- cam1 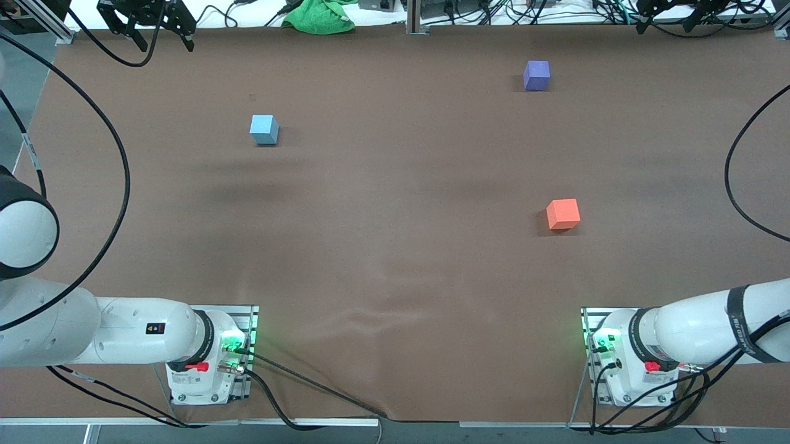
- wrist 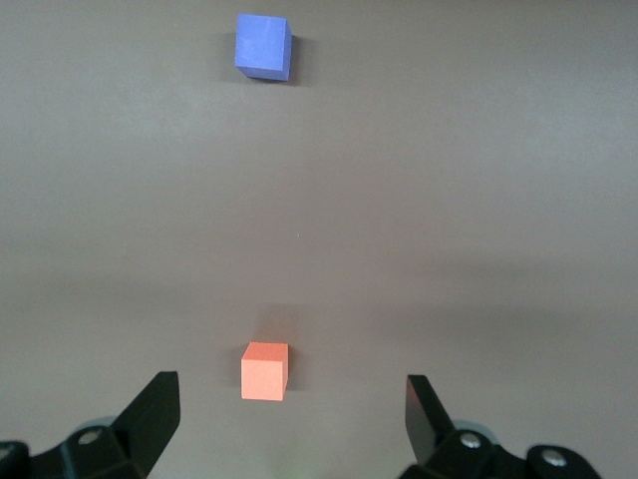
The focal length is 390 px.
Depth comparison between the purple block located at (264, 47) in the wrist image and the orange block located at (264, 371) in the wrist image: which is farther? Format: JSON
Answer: {"value": "orange block"}
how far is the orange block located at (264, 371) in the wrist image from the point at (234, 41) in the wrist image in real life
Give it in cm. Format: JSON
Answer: {"value_cm": 45.9}
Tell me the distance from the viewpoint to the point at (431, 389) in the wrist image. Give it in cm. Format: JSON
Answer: {"value_cm": 13.9}
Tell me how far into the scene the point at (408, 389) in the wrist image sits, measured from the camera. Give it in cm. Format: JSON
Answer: {"value_cm": 14.7}
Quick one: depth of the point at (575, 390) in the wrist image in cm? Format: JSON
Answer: {"value_cm": 60.1}
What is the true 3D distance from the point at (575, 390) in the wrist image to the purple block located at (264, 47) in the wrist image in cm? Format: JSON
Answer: {"value_cm": 67.8}
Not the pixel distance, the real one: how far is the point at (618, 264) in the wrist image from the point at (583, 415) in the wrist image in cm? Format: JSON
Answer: {"value_cm": 24.9}
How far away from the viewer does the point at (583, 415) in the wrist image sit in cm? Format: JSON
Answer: {"value_cm": 60.9}
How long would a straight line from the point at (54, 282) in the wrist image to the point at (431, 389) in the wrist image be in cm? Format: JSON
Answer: {"value_cm": 64.2}
